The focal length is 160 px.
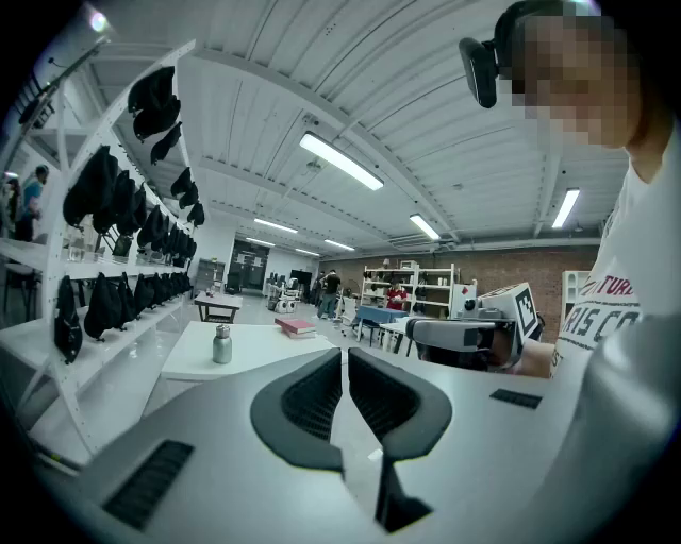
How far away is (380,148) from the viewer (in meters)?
1.623

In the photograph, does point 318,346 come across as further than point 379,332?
No

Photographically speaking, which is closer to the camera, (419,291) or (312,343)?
(312,343)

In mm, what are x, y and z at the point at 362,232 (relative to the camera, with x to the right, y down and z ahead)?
(606, -1141, 4726)

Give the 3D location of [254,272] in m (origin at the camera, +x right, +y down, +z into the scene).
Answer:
(-3.066, 0.089, 5.243)

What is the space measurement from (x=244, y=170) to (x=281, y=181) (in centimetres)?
72.7

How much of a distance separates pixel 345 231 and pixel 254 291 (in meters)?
3.767

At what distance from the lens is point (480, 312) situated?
0.174 m

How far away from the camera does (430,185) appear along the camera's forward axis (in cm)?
223.4

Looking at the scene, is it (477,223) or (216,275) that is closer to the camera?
(477,223)

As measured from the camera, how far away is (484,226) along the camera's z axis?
292.7cm

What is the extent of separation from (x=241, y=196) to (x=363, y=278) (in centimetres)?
438.6

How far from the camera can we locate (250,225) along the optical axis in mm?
4852

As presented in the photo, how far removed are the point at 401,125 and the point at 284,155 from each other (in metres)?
1.697

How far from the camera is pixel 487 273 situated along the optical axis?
10.343ft

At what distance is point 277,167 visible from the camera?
2343 mm

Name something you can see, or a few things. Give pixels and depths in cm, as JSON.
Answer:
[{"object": "bottle", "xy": [221, 345], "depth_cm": 46.4}]

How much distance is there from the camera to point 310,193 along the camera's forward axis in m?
3.117
